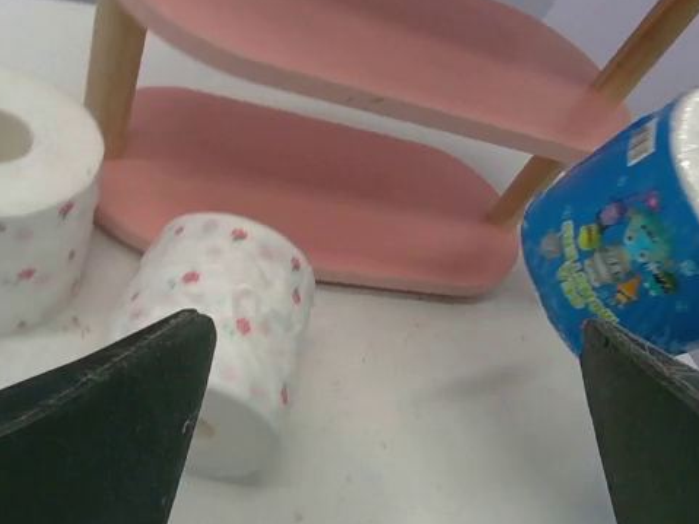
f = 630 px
**Is 'go right' good advice for getting the gripper to the white roll at x=224, y=269, judging by the camera view?**
no

**The white roll at x=224, y=269 would fall on which page of a book spread, left or right, if the image is printed mirrored?**
right

